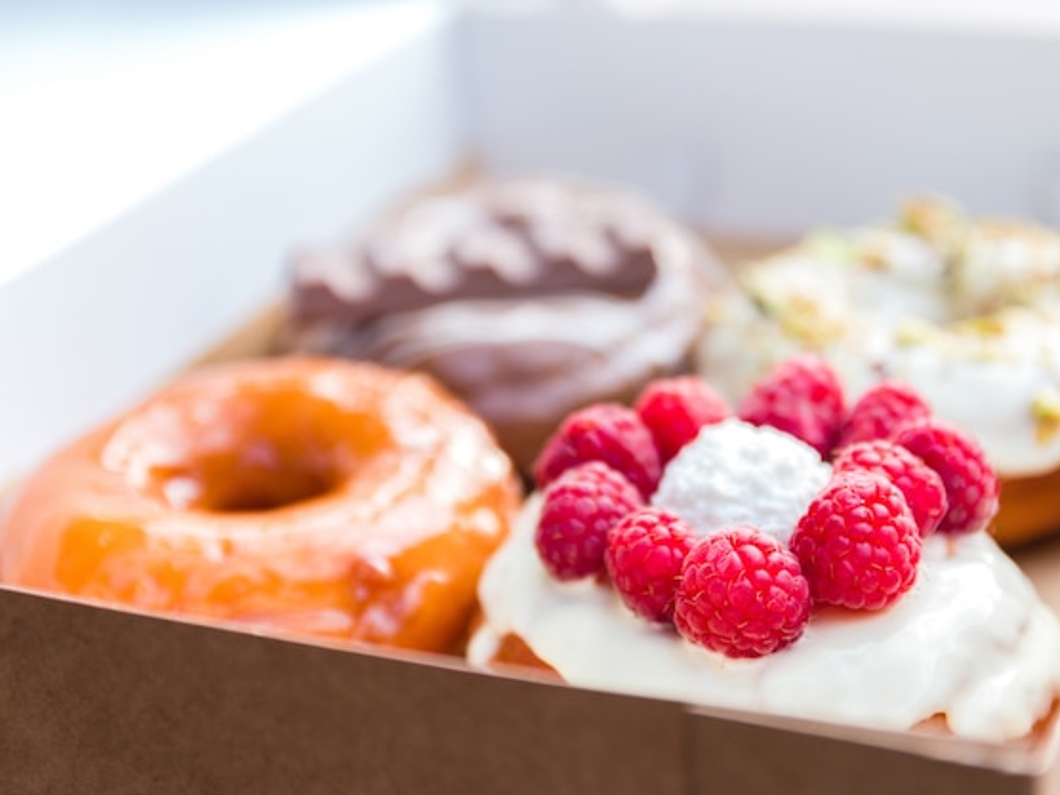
The raspberry near (742, 593) has a width of 20 mm.
At its longest, the chocolate donut near (511, 300) measures roughly 93 mm.
The longest visible dimension of the donut with raspberries near (776, 561) is 86 mm.
For the raspberry near (742, 593) versus the chocolate donut near (511, 300), closer to the camera is the raspberry.
A straight line from the donut with raspberries near (776, 561) to the chocolate donut near (511, 300) would be 191 mm long.
